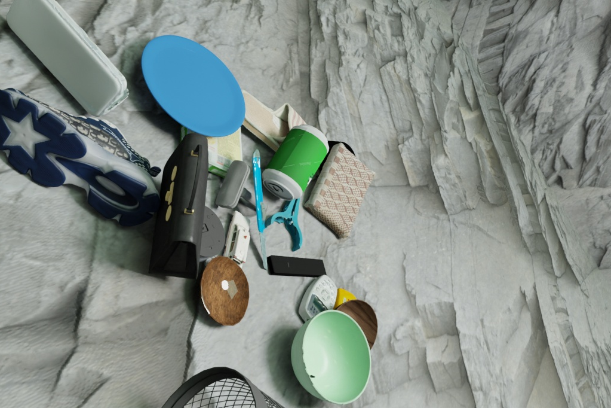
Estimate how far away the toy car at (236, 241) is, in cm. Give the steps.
Edges: (241, 213), (232, 260)
True span across the line of sight ≈ 8.2 cm
Apparent span = √((241 − 232)² + (260 − 213)²) = 48 px
Focal length ≈ 550 px
Depth = focal length × true span ÷ apparent span = 550 × 8.2 ÷ 48 = 94.0 cm
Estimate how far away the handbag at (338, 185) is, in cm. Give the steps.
Edges: (356, 157), (323, 224)
True span across the line of sight ≈ 16.3 cm
Apparent span = √((356 − 323)² + (224 − 157)²) = 75 px
Depth = focal length × true span ÷ apparent span = 550 × 16.3 ÷ 75 = 119.5 cm
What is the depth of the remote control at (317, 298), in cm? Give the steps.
Edges: (298, 308), (337, 290)
True span across the line of sight ≈ 8.1 cm
Apparent span = √((337 − 298)² + (308 − 290)²) = 43 px
Depth = focal length × true span ÷ apparent span = 550 × 8.1 ÷ 43 = 103.6 cm
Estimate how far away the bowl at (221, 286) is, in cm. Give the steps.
Edges: (224, 256), (224, 325)
True span across the line of sight ≈ 11.1 cm
Apparent span = 325 − 256 = 69 px
Depth = focal length × true span ÷ apparent span = 550 × 11.1 ÷ 69 = 88.5 cm
